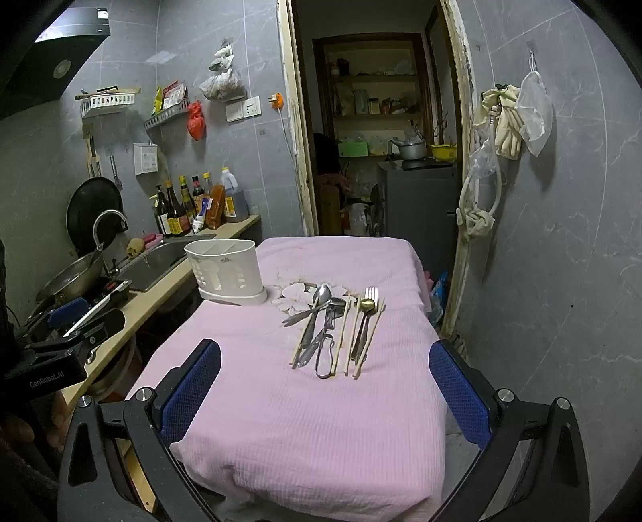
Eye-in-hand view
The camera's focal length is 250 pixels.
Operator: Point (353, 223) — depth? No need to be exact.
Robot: 78 in
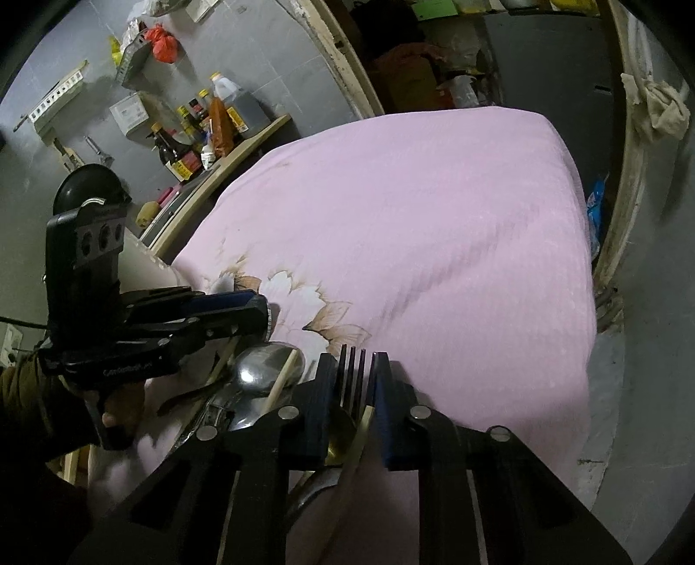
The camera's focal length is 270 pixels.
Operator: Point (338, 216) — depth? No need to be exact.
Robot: 8 in
